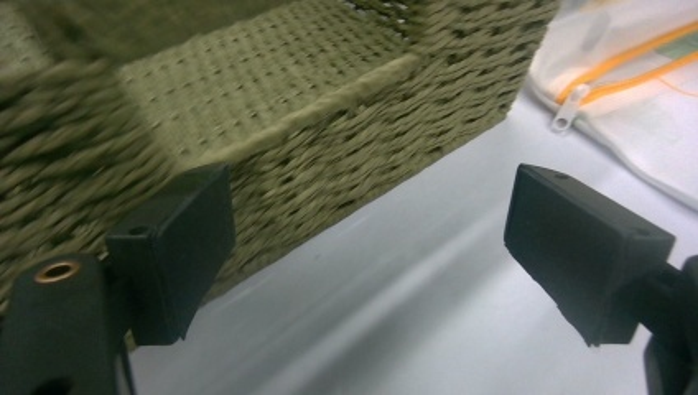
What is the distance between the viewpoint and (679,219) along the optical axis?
0.158 m

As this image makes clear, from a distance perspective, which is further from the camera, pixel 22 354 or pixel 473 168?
pixel 473 168

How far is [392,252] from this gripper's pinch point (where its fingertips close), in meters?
0.043

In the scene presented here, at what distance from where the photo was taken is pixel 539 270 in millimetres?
90

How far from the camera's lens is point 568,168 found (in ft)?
0.583

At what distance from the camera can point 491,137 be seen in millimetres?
191

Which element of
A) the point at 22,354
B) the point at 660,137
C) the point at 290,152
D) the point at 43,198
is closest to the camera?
the point at 22,354

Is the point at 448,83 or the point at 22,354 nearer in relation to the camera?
the point at 22,354

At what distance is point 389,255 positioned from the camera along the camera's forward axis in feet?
0.492

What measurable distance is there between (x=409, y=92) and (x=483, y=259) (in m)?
0.075

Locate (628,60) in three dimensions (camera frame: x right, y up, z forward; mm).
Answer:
(180, 88, 227)

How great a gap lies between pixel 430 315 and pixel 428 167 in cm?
7.5

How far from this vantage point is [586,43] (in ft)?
0.789

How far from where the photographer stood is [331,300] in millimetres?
139

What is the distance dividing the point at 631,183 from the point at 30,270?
22.3cm

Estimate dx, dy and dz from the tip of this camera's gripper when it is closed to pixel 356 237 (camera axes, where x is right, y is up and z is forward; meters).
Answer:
(-0.007, -0.011, 0.043)

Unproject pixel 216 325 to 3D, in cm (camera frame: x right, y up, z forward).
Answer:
(-4.9, -4.8, 13.3)

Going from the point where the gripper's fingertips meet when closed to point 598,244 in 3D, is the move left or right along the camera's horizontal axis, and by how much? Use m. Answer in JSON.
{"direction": "right", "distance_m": 0.041}

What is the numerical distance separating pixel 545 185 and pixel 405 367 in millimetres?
78

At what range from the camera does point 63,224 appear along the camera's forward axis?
0.080 meters

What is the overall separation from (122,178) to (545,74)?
0.761 feet

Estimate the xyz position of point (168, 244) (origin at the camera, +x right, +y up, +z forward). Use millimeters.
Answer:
(-33, -9, 66)

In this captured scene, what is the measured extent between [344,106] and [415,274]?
75 millimetres

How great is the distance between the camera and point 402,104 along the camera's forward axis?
0.129 meters

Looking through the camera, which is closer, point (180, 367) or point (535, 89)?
point (180, 367)

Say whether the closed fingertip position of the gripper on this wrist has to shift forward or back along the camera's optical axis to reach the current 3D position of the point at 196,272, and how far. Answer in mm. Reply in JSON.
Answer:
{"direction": "back", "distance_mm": 37}

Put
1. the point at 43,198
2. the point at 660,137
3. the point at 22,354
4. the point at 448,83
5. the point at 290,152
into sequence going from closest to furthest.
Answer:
the point at 22,354 < the point at 43,198 < the point at 290,152 < the point at 448,83 < the point at 660,137
